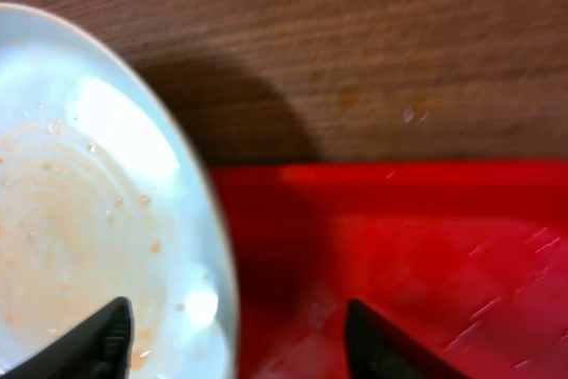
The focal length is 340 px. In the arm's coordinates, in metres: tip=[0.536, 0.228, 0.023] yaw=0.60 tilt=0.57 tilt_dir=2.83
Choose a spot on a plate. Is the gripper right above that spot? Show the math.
Plate: pixel (34, 178)
Spot straight below the gripper: (264, 289)
Offset right in the picture ≈ -0.094 m
Offset up in the picture ≈ 0.039 m
Picture right, in the arm's axes = (cos(yaw), sin(yaw)) = (cos(0.60), sin(0.60)) = (0.825, 0.565)
Picture up, in the arm's axes = (-sin(yaw), cos(yaw)) = (-0.565, 0.825)
Move = offset right * picture right + offset up * picture up = -0.094 * (0.825, 0.565) + 0.039 * (-0.565, 0.825) = (-0.100, -0.021) m
Goal = tip + move = (0.536, 0.228) + (-0.100, -0.021) = (0.436, 0.207) m
Distance to move = sqrt((-0.100)^2 + (-0.021)^2) = 0.102 m
Lined up (within 0.02 m)? 0.102 >= 0.02, so no
